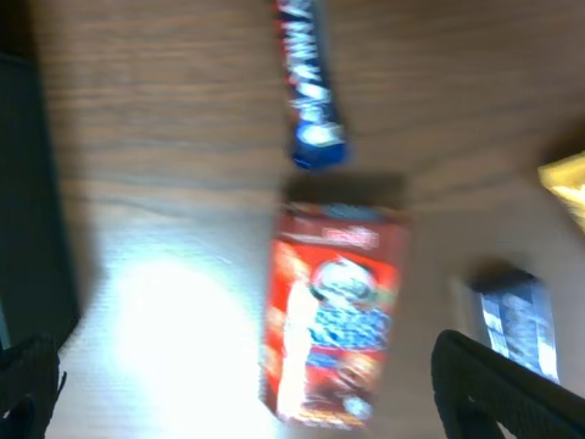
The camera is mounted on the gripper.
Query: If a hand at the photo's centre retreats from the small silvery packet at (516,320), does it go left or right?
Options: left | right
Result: left
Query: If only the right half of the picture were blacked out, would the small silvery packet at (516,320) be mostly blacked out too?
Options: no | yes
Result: yes
